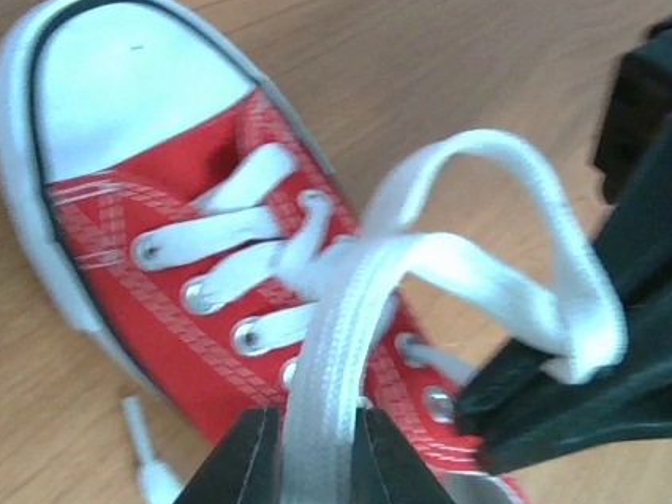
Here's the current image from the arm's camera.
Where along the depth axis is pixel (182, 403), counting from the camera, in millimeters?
Looks like 157 mm.
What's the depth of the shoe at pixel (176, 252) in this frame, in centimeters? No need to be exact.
It's 15 cm away.
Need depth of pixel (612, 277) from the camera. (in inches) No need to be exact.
It's about 5 in away.
